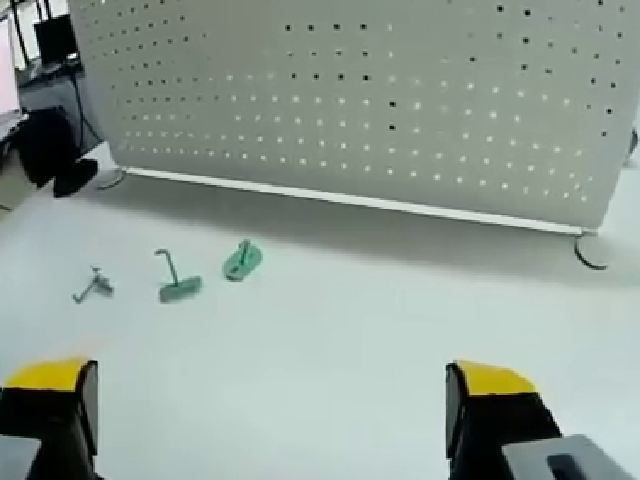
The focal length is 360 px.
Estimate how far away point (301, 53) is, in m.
0.34
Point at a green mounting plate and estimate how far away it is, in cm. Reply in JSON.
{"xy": [243, 260], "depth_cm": 35.1}
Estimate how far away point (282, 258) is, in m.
0.36
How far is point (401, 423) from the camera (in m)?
0.20
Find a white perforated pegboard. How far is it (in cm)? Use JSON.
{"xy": [403, 31], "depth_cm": 28.6}
